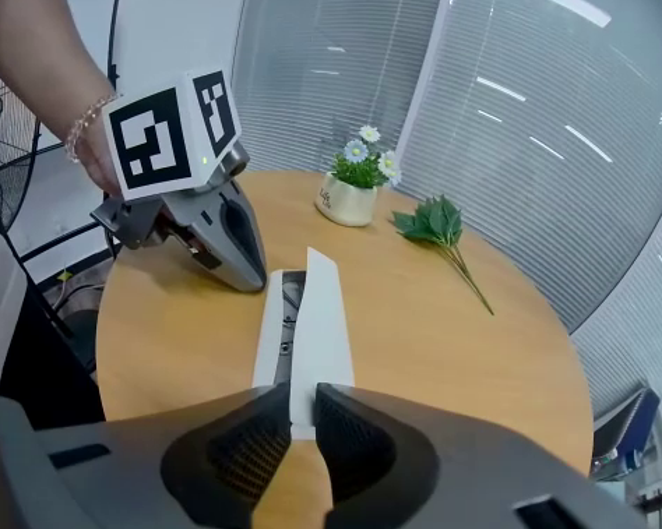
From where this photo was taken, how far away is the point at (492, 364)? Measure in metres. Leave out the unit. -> 0.233
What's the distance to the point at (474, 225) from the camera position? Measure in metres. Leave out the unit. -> 0.786
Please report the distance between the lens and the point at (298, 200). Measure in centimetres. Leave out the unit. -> 48.0
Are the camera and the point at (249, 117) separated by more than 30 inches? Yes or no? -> yes
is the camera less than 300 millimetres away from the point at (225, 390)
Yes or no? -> yes
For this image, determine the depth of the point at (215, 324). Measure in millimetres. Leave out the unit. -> 174
